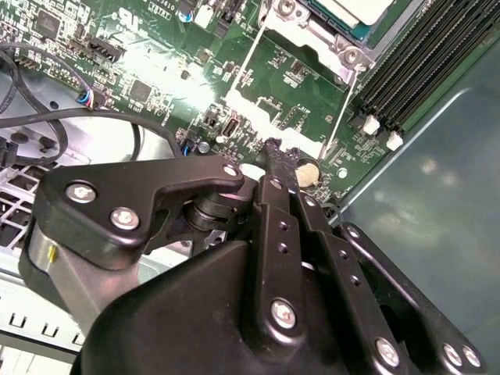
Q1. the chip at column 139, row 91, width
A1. It's about 0.012 metres across.

